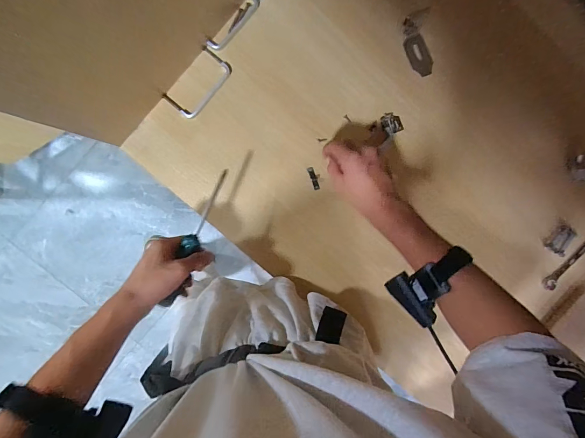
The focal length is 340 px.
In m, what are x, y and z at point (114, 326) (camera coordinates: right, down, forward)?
(-0.187, 0.113, 0.357)

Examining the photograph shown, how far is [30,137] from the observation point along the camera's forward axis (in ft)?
3.825

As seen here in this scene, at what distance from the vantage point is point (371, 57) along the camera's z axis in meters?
0.539

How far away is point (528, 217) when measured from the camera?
22.33 inches

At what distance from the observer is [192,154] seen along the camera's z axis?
0.533 metres

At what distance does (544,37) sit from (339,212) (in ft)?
1.397

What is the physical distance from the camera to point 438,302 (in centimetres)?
38.9

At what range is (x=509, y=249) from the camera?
564mm

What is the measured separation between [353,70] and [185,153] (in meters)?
0.293

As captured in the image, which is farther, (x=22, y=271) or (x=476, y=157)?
(x=22, y=271)

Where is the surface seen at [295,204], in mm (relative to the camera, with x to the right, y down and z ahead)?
(6, -23, 547)

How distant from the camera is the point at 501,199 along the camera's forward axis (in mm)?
573

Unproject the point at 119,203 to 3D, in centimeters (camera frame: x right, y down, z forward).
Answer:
(-61.9, -5.7, 122.3)

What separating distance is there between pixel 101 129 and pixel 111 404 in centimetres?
34.5

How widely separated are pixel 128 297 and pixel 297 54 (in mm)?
414

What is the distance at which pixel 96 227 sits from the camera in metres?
1.230

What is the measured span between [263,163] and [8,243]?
3.950 feet

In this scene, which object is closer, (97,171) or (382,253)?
(382,253)

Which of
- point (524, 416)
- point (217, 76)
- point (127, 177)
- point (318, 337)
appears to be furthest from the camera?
point (127, 177)

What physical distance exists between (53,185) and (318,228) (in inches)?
44.19

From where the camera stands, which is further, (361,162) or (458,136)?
(458,136)

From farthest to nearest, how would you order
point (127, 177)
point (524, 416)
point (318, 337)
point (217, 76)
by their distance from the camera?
point (127, 177) > point (217, 76) > point (318, 337) > point (524, 416)

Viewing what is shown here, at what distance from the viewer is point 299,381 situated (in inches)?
12.35
